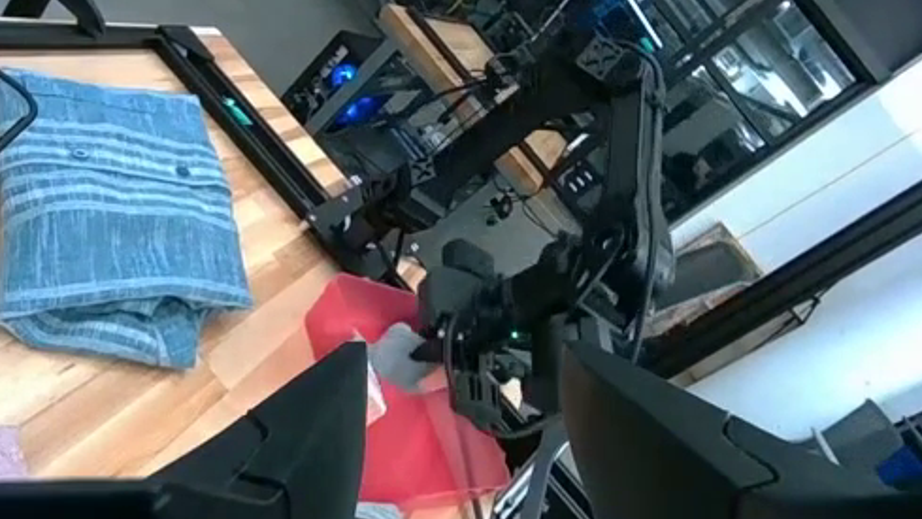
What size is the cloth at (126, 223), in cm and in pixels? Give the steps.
Actual size ≈ 20.1 cm
Endpoints: (1, 205), (238, 240)
Size in pixels = √((238 - 1)² + (240 - 205)²) = 240 px
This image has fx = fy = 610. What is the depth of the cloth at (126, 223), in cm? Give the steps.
Depth = focal length · actual size / size in pixels = 610 · 20.1 / 240 = 51.1 cm
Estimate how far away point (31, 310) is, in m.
0.436
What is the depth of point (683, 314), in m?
2.319
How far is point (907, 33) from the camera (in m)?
3.860
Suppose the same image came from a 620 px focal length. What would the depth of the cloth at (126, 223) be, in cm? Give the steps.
Depth = focal length · actual size / size in pixels = 620 · 20.1 / 240 = 51.9 cm
